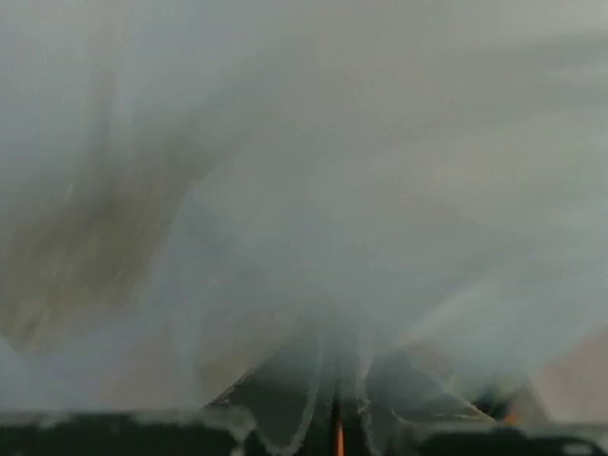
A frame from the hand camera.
Q: Find the depth of pixel (316, 409).
A: 0.079 meters
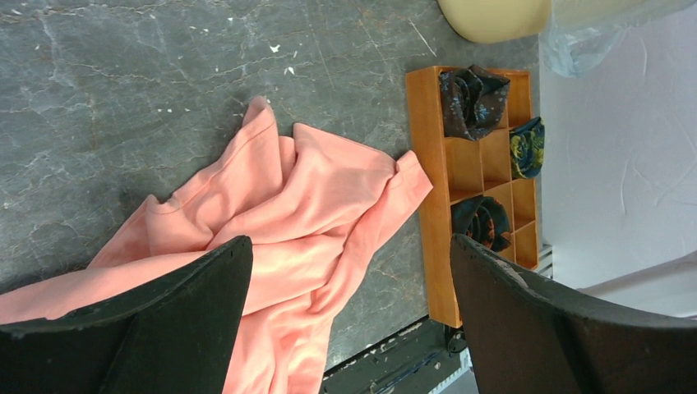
Q: Find the depth of pixel (431, 229).
A: 0.480 meters
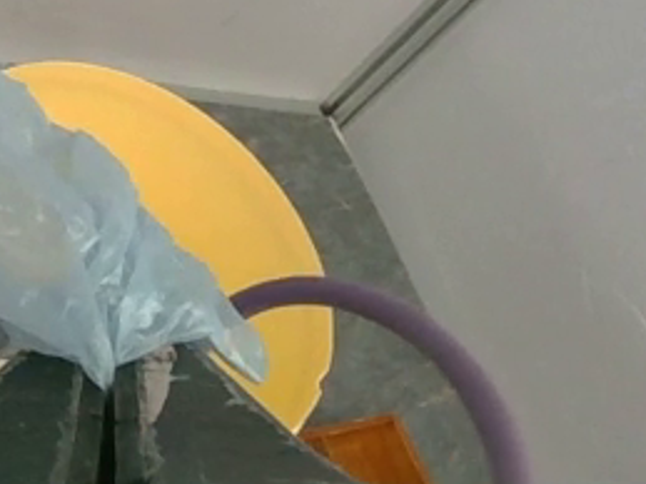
Q: Find the depth of pixel (385, 56).
A: 1.148 meters
